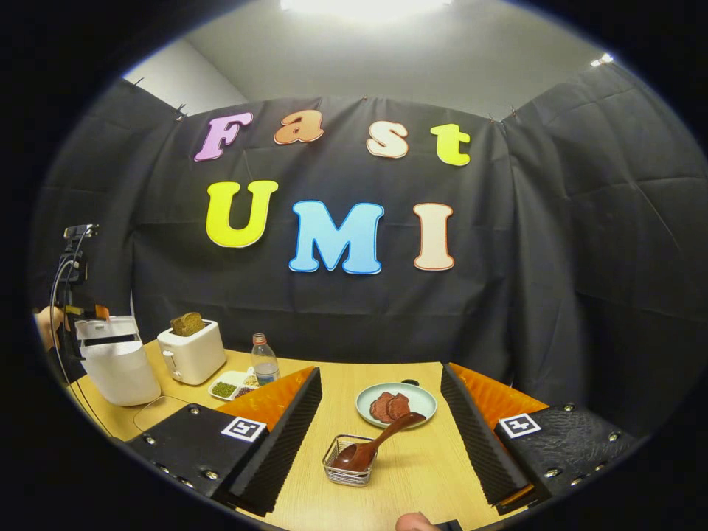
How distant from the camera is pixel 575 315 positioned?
49.3 centimetres

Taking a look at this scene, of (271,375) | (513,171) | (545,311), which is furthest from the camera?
(513,171)

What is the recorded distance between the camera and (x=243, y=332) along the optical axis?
857 millimetres

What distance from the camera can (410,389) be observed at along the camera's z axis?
1.697 ft

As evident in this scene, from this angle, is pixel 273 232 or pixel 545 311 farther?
pixel 273 232

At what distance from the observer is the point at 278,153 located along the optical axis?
0.878m

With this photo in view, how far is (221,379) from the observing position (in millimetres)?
527

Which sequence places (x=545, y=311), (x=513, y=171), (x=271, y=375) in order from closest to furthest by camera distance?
(x=271, y=375) → (x=545, y=311) → (x=513, y=171)

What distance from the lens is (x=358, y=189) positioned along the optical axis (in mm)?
894

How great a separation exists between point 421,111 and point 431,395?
4.403 ft

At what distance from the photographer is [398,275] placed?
0.867 m

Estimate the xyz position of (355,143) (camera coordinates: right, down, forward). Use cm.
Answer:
(-0.7, -60.2, 90.3)

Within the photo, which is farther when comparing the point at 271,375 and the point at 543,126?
the point at 543,126

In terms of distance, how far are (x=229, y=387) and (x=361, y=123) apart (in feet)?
4.079

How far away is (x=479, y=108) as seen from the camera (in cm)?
100.7

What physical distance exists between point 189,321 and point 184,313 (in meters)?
0.406

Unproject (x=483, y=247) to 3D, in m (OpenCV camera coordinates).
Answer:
(0.523, -0.086, 0.857)

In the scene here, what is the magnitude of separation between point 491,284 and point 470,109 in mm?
1205

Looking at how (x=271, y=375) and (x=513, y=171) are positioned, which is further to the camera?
(x=513, y=171)

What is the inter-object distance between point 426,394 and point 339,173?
91.5 centimetres

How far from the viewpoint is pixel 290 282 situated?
0.875 m

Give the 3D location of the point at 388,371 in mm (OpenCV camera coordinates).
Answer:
(100, 377, 669)

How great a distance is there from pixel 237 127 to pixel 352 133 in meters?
0.571
